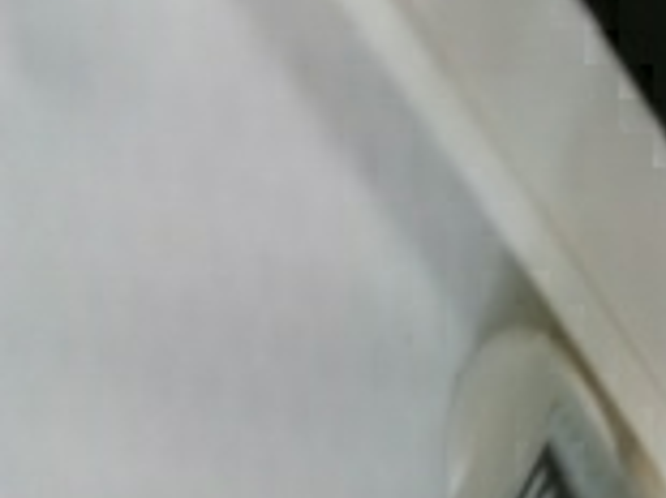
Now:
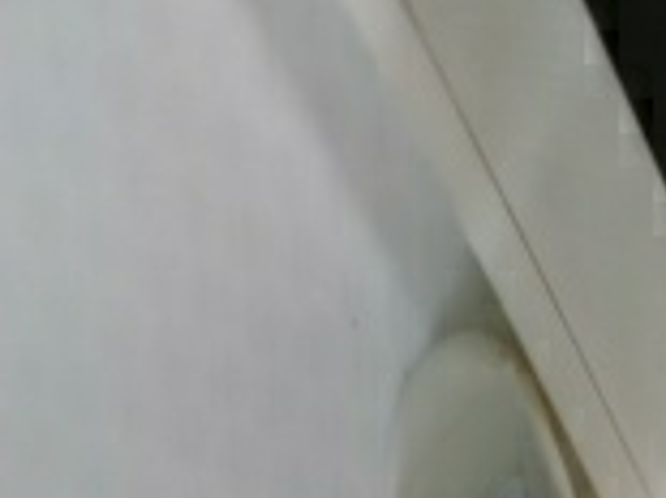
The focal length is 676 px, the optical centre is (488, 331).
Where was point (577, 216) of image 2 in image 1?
[595, 183]
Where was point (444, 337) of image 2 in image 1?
[490, 336]
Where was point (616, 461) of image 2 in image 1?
[650, 398]
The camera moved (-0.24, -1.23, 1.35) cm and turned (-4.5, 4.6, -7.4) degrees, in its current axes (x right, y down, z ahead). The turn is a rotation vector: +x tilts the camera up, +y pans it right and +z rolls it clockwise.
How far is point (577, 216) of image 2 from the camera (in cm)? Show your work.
Same point in image 1: (595, 183)
Lens distortion: small, but non-square pixels can throw off triangulation
Estimated depth ≈ 10.9 cm
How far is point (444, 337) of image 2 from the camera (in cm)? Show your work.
Same point in image 1: (490, 336)
Lens distortion: small
Corrected for the turn = (490, 336) rotated by (4.5, -4.6, 7.4) degrees = (438, 280)
Disparity in y = 280 - 337 = -57 px
Pixels from centre = 280 - 331 = -51 px
Depth = (focal length · move down - pixels from centre · move ahead) / disparity = (676 · (-1.23) - (-51) · 1.35) / (-57) = (-831.48 - (-68.85)) / (-57) = -762.63 / (-57) = 13.4 cm
